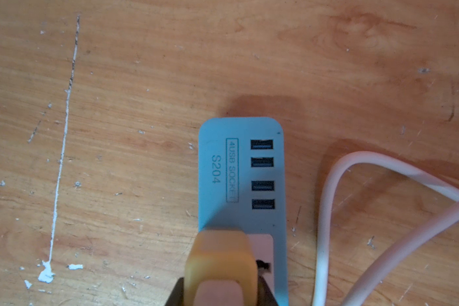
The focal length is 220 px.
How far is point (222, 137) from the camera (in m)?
0.123
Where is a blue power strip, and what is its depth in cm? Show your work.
Location: (242, 156)
Edge pixels: (198, 220), (285, 217)
Apparent size = √((285 - 198)² + (220 - 217)²) = 87 px
Actual size ≈ 4.7 cm
Distance = focal length · actual size / apparent size = 220 · 4.7 / 87 = 11.9 cm
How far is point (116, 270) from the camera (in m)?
0.150
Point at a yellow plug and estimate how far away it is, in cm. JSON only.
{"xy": [220, 259], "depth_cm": 7.7}
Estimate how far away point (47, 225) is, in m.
0.154
